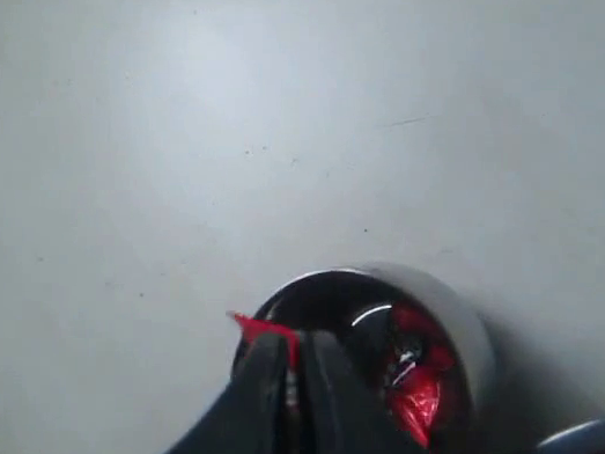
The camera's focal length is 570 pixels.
**Question:** distance camera the surface at (200,327)
1) 0.393 m
2) 0.594 m
3) 0.897 m
4) 0.261 m
**Answer:** 4

**Question:** Measured from the camera, is the surface at (356,137) farther than the surface at (297,290)?
1) No
2) Yes
**Answer:** 2

**Question:** What's the camera's distance to the surface at (440,441)?
1) 0.073 m
2) 0.154 m
3) 0.106 m
4) 0.050 m
**Answer:** 2

**Question:** Guess how far the surface at (501,30) is from the lens.
1) 1.048 m
2) 0.485 m
3) 2.264 m
4) 0.225 m
**Answer:** 4

**Question:** Give the depth of the surface at (524,382) relative to the camera.
1) 0.411 m
2) 0.205 m
**Answer:** 2

